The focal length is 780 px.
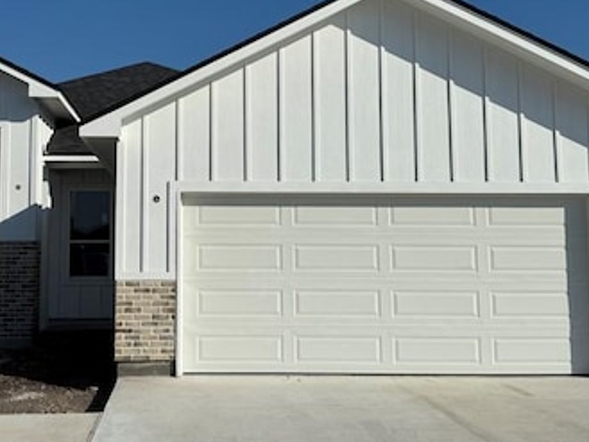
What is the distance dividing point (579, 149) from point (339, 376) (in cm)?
399

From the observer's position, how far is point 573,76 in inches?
378

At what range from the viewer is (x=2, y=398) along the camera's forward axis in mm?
8828

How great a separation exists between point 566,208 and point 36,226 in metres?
8.00

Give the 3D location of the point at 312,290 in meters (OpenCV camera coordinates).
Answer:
(0.20, 0.83, 9.53)

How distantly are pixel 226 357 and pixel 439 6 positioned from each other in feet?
16.1

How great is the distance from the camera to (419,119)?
967 cm

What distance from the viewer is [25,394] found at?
9012 mm

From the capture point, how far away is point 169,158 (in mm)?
9284

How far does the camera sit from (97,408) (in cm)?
823

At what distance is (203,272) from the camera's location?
9421mm

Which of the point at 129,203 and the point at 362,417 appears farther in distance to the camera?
the point at 129,203

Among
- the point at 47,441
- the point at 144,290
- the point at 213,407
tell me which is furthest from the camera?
the point at 144,290

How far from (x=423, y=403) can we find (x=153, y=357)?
314 centimetres

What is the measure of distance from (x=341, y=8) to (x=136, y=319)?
14.7 feet

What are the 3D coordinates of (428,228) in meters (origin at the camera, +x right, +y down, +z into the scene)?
(1.60, 0.07, 9.74)

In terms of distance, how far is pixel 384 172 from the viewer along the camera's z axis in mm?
9624

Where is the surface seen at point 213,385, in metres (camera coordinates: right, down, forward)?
(-0.92, 1.85, 8.87)

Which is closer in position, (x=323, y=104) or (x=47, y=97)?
(x=323, y=104)

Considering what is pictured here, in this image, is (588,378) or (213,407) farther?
(588,378)

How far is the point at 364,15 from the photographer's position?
9.65 meters

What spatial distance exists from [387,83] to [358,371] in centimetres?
349

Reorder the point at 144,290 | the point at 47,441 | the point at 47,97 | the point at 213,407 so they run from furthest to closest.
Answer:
the point at 47,97 > the point at 144,290 > the point at 213,407 > the point at 47,441
